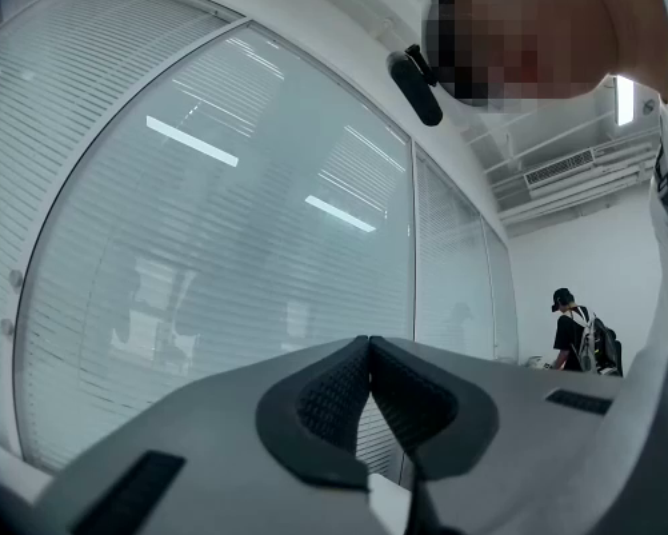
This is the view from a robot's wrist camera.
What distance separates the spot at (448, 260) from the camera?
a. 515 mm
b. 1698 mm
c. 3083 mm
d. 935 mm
d
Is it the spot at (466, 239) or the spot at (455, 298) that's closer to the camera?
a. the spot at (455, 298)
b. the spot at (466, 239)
a
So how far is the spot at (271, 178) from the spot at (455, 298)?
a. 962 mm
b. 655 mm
a
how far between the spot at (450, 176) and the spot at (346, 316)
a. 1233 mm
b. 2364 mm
a
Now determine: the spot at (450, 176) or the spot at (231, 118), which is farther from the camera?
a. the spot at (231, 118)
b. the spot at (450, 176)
b
